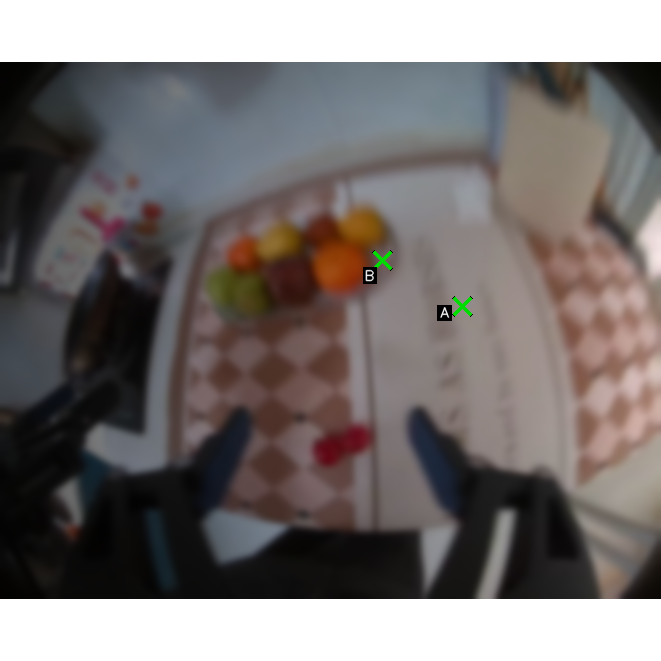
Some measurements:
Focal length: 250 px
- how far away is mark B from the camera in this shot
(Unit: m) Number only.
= 0.311
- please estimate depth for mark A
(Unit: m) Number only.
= 0.281
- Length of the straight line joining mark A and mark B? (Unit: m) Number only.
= 0.116
